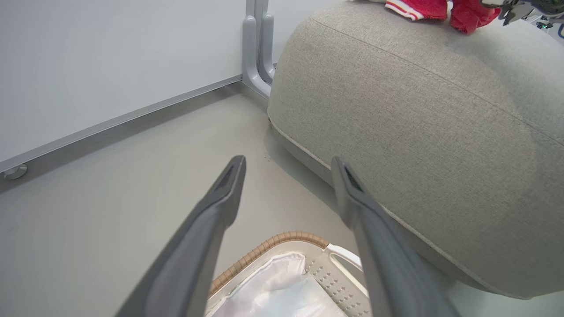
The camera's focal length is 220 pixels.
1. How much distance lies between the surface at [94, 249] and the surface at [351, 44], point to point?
56.3 cm
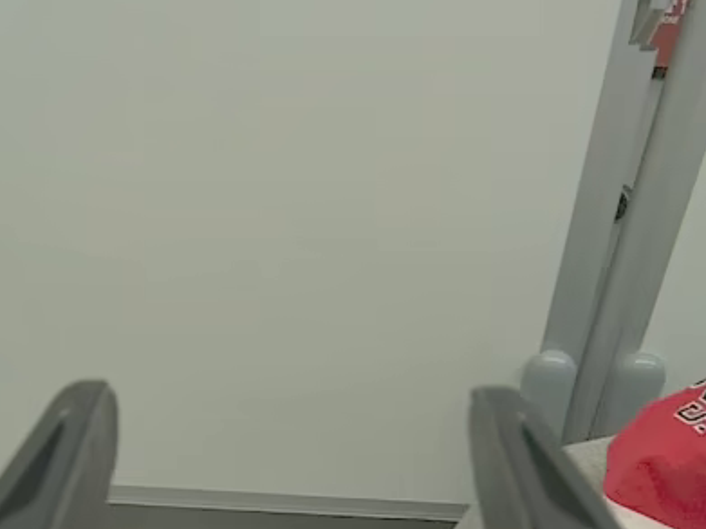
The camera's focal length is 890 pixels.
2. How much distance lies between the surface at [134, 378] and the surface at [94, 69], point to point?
24.7 cm
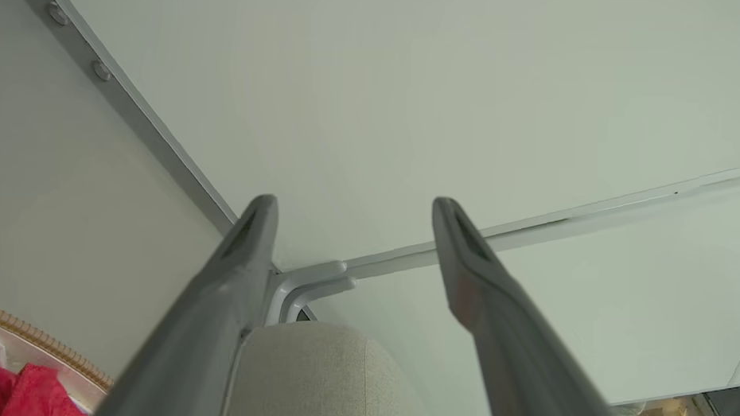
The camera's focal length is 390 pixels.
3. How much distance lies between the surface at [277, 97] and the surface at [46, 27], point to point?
41.0 cm
